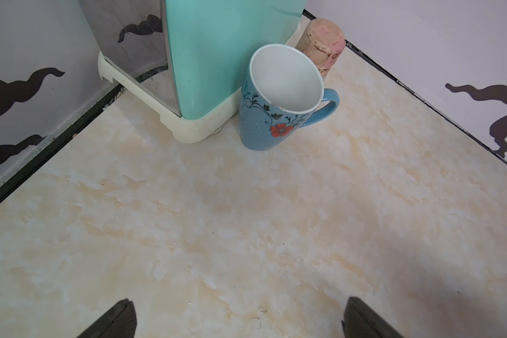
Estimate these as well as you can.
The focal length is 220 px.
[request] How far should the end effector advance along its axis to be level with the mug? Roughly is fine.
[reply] 23 cm.
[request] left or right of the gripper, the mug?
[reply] Right.
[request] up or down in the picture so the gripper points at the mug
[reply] Up.
